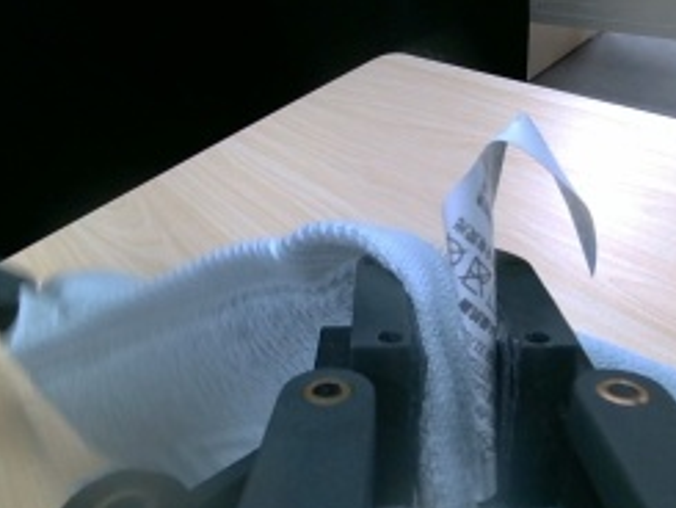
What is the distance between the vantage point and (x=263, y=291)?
14.3cm

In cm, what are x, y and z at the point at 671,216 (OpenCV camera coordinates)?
(21.2, -2.4, 36.4)

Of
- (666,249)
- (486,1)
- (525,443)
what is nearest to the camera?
(525,443)

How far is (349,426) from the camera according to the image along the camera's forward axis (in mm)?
63

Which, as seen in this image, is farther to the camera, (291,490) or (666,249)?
(666,249)

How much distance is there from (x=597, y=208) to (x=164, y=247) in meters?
0.331

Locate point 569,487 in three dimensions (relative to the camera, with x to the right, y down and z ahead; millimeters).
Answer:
(29, 29, 71)

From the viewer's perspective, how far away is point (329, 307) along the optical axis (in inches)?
5.25

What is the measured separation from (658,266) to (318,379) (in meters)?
0.325

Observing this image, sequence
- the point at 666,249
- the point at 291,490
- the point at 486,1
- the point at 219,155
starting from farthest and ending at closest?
1. the point at 486,1
2. the point at 219,155
3. the point at 666,249
4. the point at 291,490

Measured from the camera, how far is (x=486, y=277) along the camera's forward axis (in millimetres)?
93

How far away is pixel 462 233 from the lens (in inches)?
3.80

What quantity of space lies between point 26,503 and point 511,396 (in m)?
0.338

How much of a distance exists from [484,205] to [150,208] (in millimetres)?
494

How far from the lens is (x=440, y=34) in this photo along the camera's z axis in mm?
1219

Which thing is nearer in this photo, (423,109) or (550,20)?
(423,109)

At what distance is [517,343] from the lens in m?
0.076

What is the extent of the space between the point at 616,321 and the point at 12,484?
34.5 centimetres

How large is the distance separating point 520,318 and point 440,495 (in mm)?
27

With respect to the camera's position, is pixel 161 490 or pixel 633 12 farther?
pixel 633 12

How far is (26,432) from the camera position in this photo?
0.375 metres

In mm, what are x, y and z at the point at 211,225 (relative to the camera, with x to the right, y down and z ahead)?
(-103, -24, 504)

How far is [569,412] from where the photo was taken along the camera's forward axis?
6.7 cm
